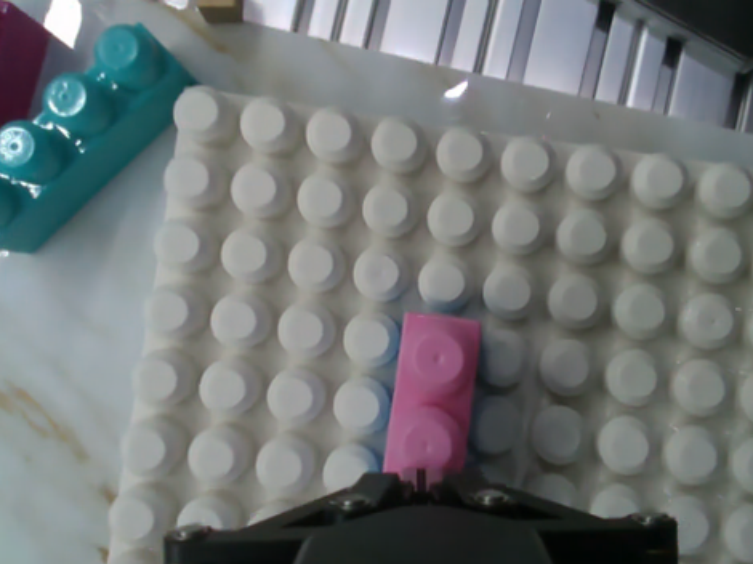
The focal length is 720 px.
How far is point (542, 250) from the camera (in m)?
0.353
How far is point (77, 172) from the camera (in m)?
0.356
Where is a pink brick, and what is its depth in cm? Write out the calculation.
Pixel: (438, 390)
Endpoints: (393, 396), (471, 406)
Apparent span = √((471 - 393)² + (406 - 396)²) = 79 px
True span ≈ 3.1 cm
Depth = focal length · true span / apparent span = 720 · 3.1 / 79 = 28.3 cm
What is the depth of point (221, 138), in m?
0.354
